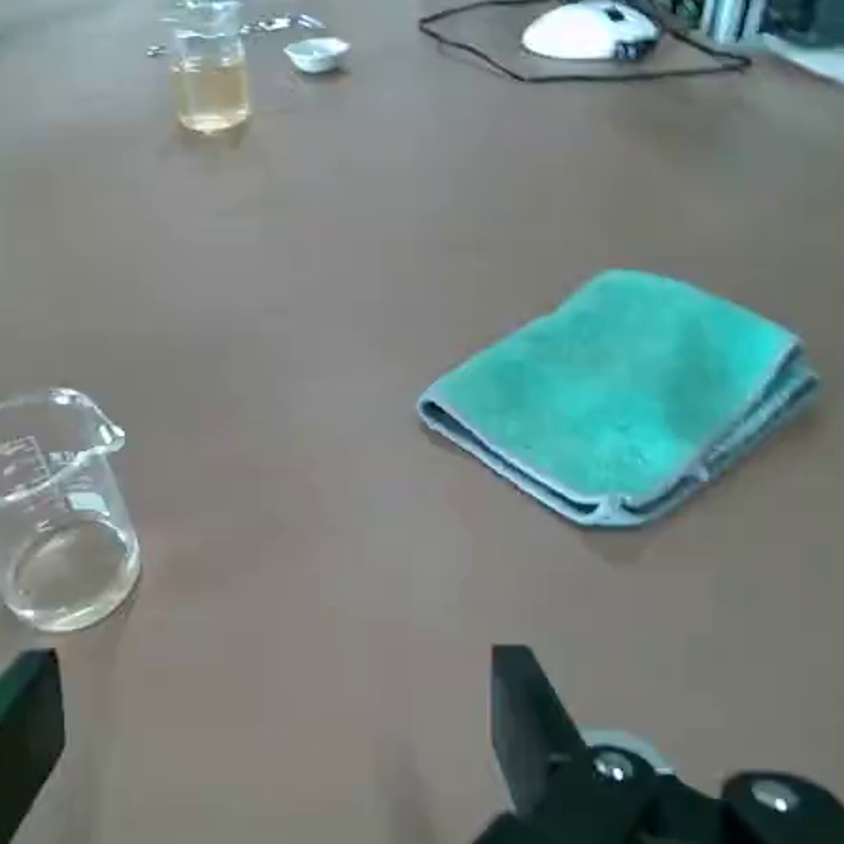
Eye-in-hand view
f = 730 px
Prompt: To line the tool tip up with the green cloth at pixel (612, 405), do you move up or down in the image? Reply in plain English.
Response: Shift up, then it points at the green cloth.

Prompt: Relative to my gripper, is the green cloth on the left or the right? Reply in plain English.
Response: My answer: right.

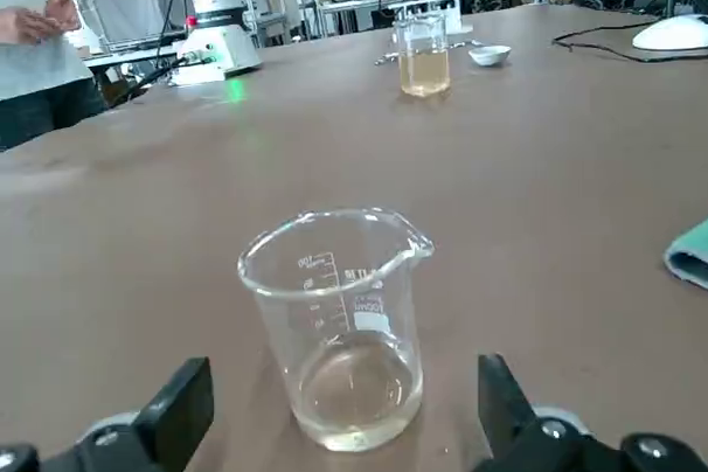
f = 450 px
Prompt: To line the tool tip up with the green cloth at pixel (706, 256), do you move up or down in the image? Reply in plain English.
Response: Shift up, then it points at the green cloth.

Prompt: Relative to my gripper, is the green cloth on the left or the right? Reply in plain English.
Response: My answer: right.

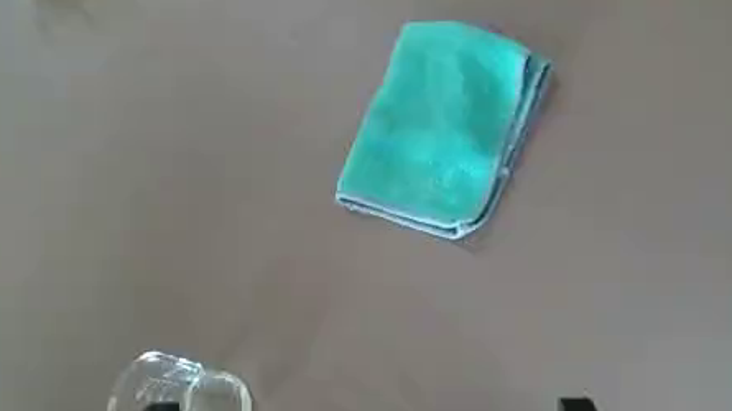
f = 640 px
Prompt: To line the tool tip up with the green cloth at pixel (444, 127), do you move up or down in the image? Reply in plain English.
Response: Shift up, then it points at the green cloth.

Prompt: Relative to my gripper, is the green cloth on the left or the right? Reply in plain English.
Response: My answer: right.

